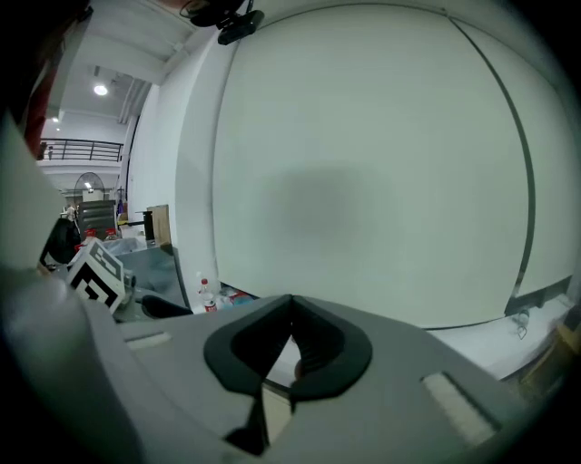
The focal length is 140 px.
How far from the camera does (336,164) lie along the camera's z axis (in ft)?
1.50

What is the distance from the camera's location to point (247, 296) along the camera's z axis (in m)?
0.80

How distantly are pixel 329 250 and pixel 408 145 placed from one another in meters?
0.49

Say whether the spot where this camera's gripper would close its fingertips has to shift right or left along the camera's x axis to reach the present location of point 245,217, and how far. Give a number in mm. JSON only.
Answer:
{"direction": "left", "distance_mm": 224}

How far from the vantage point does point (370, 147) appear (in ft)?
1.30

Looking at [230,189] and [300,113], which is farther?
[230,189]

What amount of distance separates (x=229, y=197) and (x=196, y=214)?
22.3cm

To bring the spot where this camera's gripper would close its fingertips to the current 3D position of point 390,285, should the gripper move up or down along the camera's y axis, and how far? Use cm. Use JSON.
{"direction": "down", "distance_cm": 15.2}

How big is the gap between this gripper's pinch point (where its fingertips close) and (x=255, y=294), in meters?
0.69

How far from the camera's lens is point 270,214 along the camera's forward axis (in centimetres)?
59.2

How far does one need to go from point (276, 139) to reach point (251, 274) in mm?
665

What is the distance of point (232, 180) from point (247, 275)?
51.3 centimetres

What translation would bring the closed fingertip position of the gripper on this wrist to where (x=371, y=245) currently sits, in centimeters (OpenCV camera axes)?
(28.8, -0.1, 33.8)

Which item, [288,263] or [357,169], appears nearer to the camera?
[357,169]

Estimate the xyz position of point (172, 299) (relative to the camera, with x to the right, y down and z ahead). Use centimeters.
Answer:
(-64.8, 37.6, 55.3)

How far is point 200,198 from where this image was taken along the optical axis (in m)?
0.69

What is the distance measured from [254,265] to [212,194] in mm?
488

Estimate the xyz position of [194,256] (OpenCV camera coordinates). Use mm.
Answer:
(-559, 152, 679)

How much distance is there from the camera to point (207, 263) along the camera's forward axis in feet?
2.48

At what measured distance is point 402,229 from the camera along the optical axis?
1.295 ft

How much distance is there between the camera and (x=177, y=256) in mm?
603

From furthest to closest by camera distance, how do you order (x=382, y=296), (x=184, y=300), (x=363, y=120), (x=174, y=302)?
(x=184, y=300) > (x=174, y=302) > (x=382, y=296) > (x=363, y=120)

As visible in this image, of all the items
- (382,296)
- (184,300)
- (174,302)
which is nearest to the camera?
(382,296)

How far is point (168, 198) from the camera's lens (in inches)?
23.17

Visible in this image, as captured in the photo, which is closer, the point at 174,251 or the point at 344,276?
the point at 344,276

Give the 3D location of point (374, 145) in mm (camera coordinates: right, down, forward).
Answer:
(287, -298, 392)

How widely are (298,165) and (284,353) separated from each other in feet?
2.57
